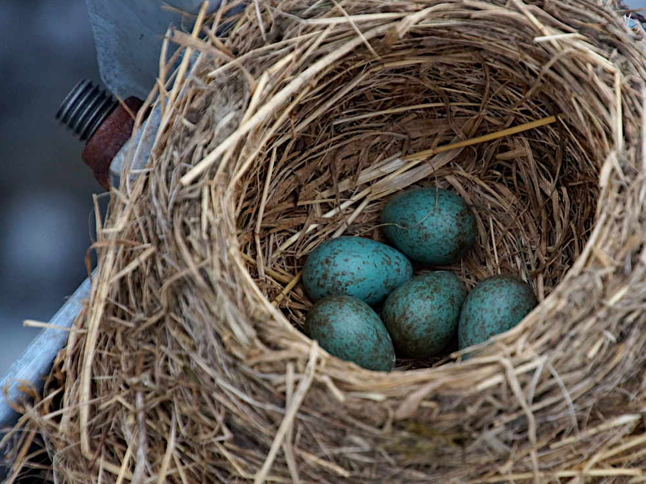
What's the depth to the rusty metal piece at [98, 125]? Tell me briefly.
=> Depth: 222 millimeters.
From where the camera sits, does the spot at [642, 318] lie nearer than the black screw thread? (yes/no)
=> yes
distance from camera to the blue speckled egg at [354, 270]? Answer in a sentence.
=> It's 224 millimeters away.
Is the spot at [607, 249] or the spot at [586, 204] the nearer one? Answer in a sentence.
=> It looks like the spot at [607, 249] is nearer.
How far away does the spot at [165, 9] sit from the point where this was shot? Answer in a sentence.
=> It's roughly 199 millimeters from the lens.
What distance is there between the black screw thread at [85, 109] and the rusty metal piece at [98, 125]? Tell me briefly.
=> 5 millimeters
